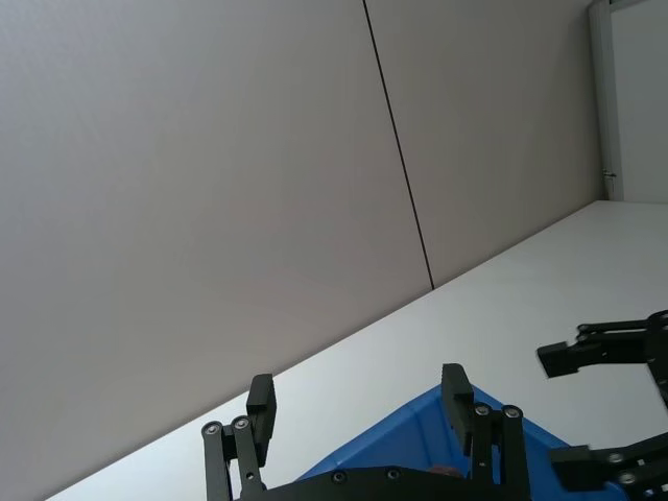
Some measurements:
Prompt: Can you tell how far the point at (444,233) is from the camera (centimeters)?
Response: 65.9 cm

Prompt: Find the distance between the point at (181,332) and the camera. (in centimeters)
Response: 49.4 cm

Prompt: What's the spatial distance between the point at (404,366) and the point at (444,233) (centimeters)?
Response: 25.0 cm

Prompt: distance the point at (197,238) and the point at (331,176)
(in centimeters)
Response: 19.1 cm

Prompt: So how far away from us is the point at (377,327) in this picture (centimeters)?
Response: 59.9 cm

